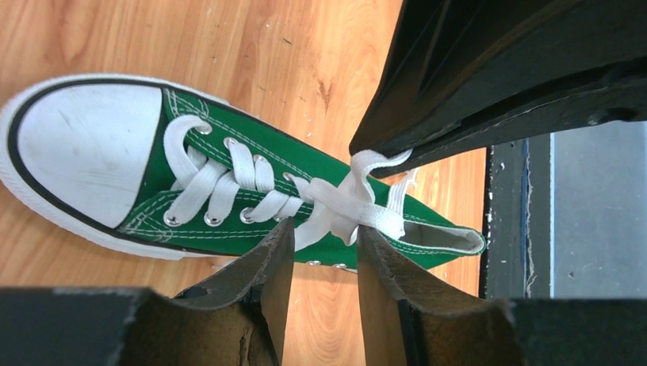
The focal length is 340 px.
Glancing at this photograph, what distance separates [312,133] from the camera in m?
0.255

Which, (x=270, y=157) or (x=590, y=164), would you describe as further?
(x=590, y=164)

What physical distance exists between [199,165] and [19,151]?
68 millimetres

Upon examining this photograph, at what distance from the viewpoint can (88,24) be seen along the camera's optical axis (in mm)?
189

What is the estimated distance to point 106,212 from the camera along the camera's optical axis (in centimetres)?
15.0

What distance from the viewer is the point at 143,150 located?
0.157m

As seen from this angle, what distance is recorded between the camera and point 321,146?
0.848 ft

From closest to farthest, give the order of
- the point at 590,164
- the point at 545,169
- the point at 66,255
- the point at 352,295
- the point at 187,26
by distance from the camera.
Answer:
the point at 66,255 → the point at 187,26 → the point at 352,295 → the point at 545,169 → the point at 590,164

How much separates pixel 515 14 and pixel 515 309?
8.0 centimetres

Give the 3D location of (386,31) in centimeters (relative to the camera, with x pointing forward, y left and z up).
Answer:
(30.7, -5.7, 13.6)

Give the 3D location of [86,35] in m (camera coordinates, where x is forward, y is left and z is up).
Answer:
(0.188, 0.129, 0.081)

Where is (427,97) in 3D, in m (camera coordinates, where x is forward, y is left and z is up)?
(0.105, -0.032, 0.027)

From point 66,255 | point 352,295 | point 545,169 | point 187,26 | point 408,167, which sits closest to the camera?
point 408,167

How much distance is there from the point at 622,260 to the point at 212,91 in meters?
0.626

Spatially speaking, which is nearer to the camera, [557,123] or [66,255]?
[557,123]

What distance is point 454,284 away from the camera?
31.8cm

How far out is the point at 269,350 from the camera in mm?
82

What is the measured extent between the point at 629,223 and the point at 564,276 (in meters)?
0.234

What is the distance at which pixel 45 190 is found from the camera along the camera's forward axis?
142 millimetres

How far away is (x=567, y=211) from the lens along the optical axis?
17.23 inches

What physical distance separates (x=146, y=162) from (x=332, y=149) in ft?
0.457

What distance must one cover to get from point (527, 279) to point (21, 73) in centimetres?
45.7

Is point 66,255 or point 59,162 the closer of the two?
point 59,162
